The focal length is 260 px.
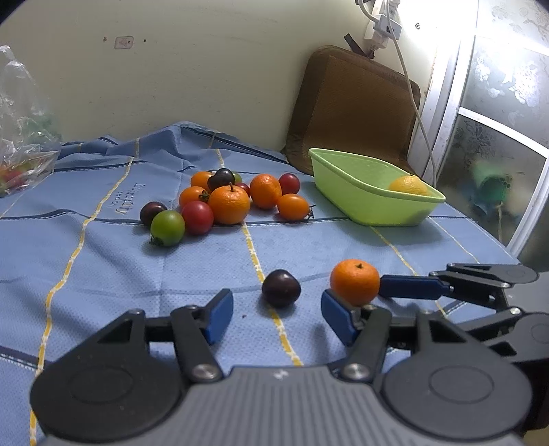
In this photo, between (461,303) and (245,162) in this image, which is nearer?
(461,303)

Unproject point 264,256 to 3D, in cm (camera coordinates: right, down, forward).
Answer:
(-1.4, 1.7, 21.3)

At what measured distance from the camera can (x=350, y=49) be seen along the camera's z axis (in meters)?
0.434

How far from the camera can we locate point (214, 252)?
0.666ft

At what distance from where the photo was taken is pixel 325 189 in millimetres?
346

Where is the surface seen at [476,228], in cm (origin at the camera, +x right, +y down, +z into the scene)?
(39.4, -1.5, 40.3)

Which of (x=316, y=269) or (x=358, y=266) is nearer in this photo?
(x=358, y=266)

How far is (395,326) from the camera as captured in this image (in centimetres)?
9.0

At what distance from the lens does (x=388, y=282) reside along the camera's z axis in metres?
0.187

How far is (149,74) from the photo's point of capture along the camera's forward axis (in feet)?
1.105

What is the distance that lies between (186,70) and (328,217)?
35.6 cm

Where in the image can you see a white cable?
(420, 119)

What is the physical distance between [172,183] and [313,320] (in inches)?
9.51

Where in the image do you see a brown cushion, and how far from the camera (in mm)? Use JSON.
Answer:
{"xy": [353, 106], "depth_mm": 495}

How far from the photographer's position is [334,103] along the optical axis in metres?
0.477

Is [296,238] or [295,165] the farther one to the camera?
[295,165]

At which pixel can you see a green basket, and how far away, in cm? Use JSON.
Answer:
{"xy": [369, 206], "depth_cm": 27.6}

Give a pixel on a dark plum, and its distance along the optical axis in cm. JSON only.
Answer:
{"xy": [281, 287], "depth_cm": 16.0}

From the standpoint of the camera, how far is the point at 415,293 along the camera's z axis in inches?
6.88

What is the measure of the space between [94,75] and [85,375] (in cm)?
48.5

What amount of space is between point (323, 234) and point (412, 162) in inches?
22.67
